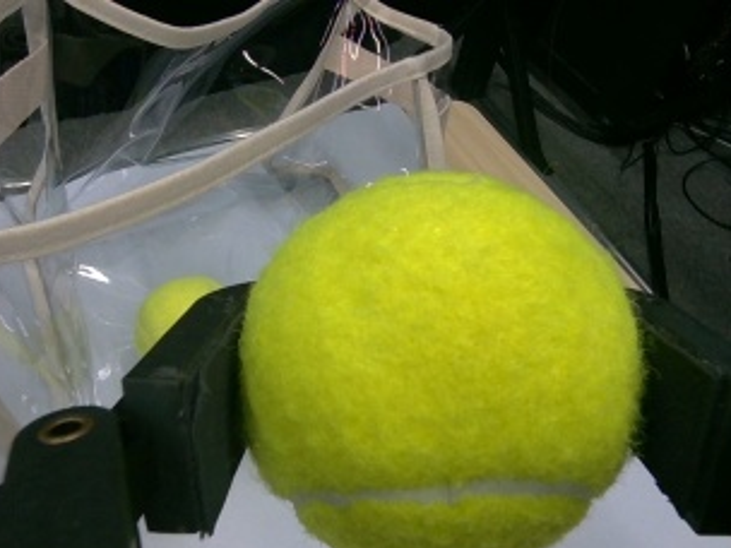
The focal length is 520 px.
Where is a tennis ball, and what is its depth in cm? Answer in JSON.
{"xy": [443, 359], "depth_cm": 6.8}
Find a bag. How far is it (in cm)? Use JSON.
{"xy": [90, 212], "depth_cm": 14.7}
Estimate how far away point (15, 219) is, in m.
0.387
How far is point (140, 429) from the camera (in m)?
0.068
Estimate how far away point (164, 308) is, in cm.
29.9
